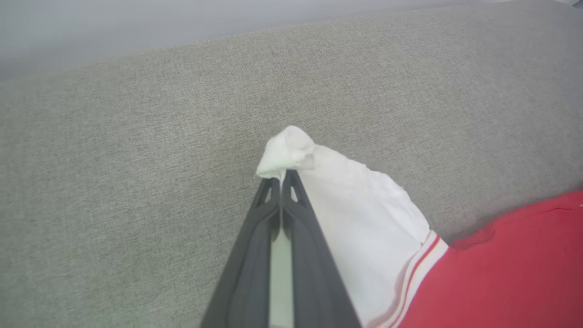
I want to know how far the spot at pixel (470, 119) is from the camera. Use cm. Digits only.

23.2

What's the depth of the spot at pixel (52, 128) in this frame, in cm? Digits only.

17.7

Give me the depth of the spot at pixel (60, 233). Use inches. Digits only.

6.0

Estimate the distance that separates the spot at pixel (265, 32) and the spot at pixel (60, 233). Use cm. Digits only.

25.0

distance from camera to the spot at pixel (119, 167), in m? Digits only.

0.172

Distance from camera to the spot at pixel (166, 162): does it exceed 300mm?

no

